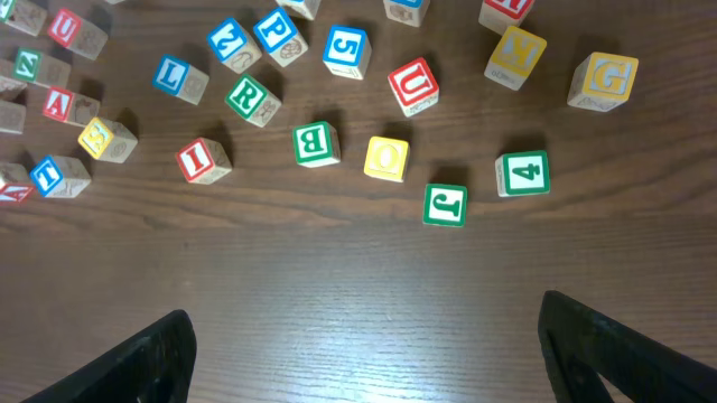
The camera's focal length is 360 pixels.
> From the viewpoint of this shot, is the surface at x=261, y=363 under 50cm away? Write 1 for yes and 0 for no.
1
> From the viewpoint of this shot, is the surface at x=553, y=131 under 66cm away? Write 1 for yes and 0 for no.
1
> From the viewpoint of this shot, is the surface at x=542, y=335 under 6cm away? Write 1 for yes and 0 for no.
0
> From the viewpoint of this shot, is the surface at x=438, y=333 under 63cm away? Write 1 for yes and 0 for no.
1
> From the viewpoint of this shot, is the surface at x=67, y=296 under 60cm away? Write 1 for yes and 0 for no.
1
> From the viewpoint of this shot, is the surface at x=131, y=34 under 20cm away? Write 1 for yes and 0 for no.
0
